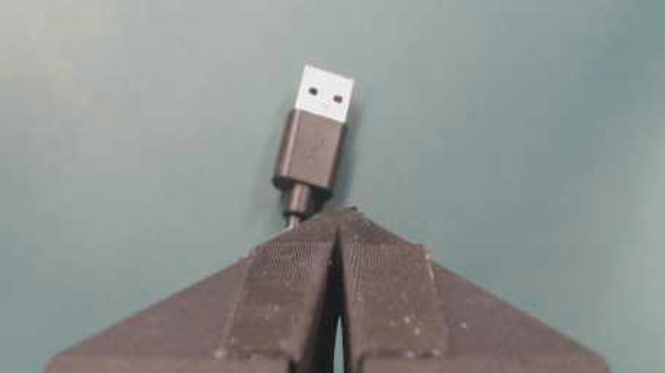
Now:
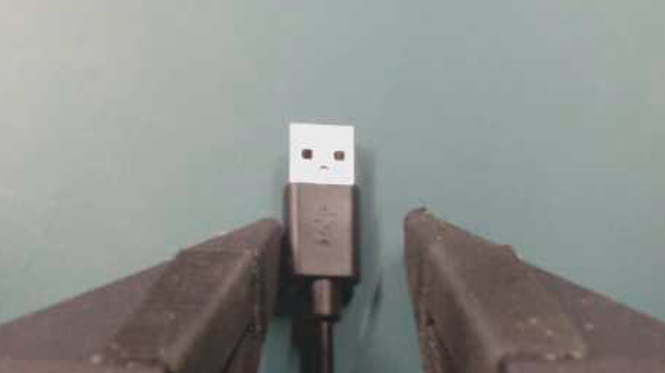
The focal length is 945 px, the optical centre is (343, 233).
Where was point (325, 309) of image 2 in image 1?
[300, 208]
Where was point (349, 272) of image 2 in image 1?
[325, 184]
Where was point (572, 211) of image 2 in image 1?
[492, 196]
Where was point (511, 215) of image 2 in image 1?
[448, 187]
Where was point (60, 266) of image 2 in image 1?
[106, 133]
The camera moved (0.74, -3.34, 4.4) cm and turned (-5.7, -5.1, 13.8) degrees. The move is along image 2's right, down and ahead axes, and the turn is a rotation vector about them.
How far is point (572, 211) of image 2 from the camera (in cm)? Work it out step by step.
Same point in image 1: (492, 196)
Lens distortion: small
With the camera's turn undone = (492, 196) rotated by (5.7, 5.1, -13.8) degrees = (556, 55)
Disparity in y = 55 - 211 = -156 px
Pixels from centre = 55 - 233 = -178 px
Depth = (focal length · move down - pixels from centre · move ahead) / disparity = (945 · (-3.34) - (-178) · 4.4) / (-156) = (-3156.3 - (-783.2)) / (-156) = -2373.1 / (-156) = 15.2 cm
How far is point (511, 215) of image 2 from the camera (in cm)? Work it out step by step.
Same point in image 1: (448, 187)
Lens distortion: small
With the camera's turn undone = (448, 187) rotated by (5.7, 5.1, -13.8) degrees = (509, 57)
Disparity in y = 57 - 215 = -158 px
Pixels from centre = 57 - 233 = -176 px
Depth = (focal length · move down - pixels from centre · move ahead) / disparity = (945 · (-3.34) - (-176) · 4.4) / (-158) = (-3156.3 - (-774.4)) / (-158) = -2381.9 / (-158) = 15.1 cm
